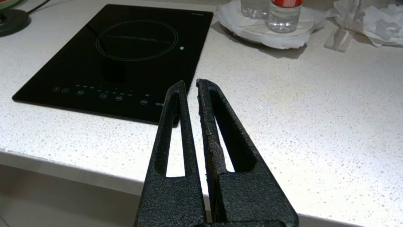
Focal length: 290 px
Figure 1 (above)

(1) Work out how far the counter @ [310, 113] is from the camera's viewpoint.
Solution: ~0.498 m
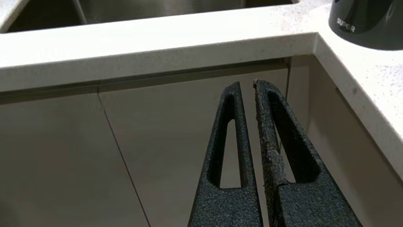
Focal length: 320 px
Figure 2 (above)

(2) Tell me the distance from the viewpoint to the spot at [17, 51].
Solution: ~0.476 m
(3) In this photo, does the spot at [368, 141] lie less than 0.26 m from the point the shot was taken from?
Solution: No
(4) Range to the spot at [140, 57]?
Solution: ~0.460 m
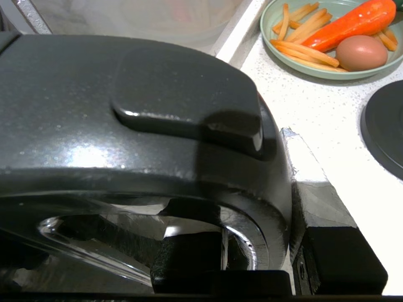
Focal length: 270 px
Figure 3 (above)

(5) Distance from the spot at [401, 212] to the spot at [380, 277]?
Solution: ~0.231 m
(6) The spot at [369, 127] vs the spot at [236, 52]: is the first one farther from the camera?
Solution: No
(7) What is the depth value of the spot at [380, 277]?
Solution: ~0.061 m
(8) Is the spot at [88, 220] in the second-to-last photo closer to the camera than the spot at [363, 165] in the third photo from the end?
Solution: No
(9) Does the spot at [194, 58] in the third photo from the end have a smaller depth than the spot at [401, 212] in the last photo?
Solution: No
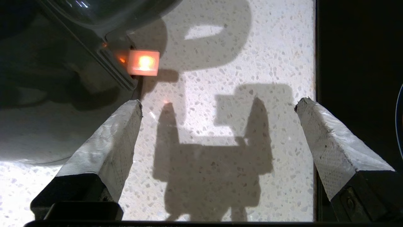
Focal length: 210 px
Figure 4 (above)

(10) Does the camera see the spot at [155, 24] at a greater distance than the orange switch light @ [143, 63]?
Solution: Yes
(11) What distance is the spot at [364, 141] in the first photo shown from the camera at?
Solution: ~0.459 m
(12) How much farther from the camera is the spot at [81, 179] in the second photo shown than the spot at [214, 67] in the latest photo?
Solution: 0.456 m
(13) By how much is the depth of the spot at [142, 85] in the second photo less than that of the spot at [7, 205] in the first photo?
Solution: 0.119 m
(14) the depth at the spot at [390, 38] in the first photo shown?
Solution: ~0.660 m
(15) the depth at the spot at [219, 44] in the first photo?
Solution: ~0.648 m
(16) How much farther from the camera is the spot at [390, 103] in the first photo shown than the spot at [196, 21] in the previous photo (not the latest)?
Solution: 0.122 m
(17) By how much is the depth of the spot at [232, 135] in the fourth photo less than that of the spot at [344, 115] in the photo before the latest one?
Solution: 0.125 m
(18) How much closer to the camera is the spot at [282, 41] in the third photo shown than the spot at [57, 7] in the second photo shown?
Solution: 0.424 m
